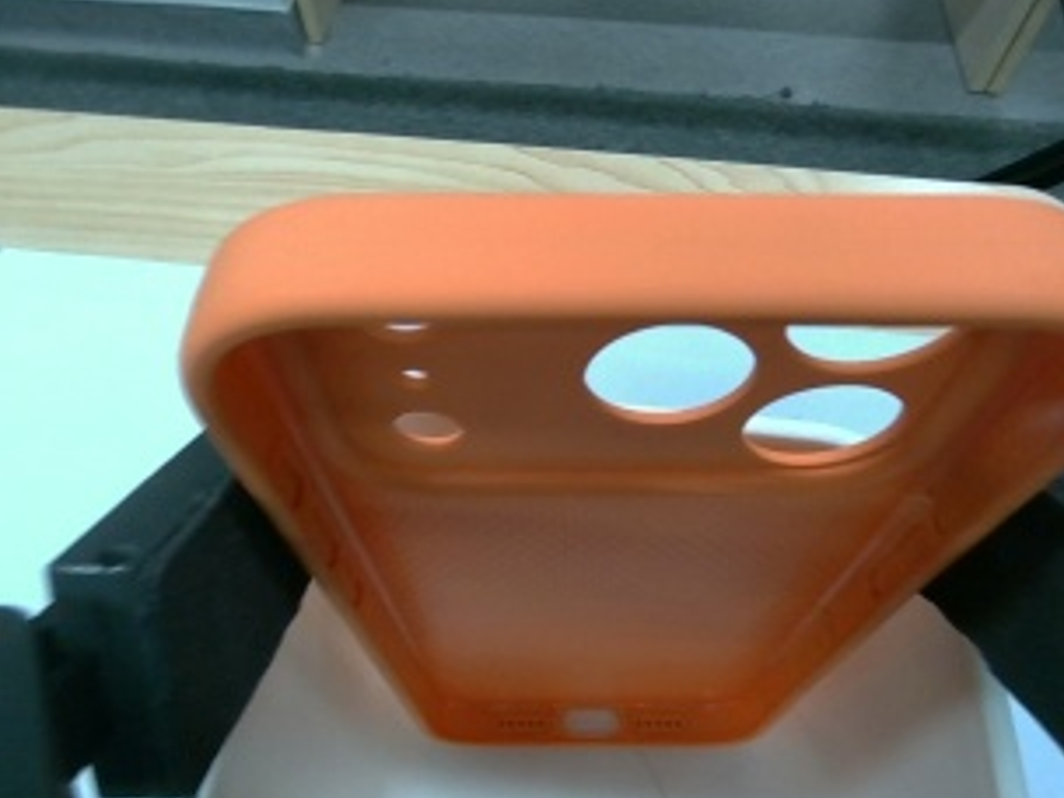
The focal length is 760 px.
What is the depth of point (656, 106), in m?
1.30
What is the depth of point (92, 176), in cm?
30.5
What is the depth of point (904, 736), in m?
0.17
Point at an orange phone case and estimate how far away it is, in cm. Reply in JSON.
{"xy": [568, 498], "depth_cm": 8.1}
